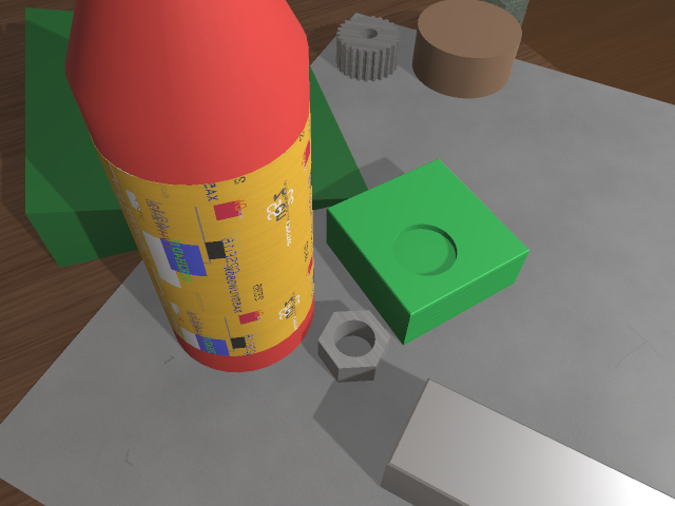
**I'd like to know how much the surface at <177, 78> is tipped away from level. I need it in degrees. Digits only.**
64

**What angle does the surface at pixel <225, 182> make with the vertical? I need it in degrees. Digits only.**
2

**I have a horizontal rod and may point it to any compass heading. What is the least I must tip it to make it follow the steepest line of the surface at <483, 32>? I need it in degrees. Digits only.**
0

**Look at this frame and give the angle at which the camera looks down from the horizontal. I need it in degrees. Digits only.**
53

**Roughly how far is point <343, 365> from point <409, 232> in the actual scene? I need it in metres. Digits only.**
0.07

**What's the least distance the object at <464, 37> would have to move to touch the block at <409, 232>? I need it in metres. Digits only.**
0.08

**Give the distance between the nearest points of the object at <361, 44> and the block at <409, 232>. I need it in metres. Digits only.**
0.10

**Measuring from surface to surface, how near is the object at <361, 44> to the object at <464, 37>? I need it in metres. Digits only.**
0.01

